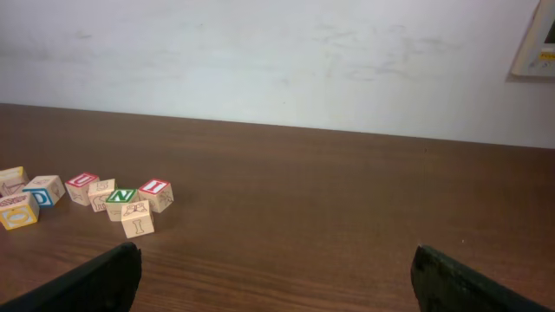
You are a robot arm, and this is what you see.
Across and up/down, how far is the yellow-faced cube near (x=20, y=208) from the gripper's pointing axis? 30.7 centimetres left and 12.6 centimetres down
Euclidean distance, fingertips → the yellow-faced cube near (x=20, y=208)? 38.9 centimetres
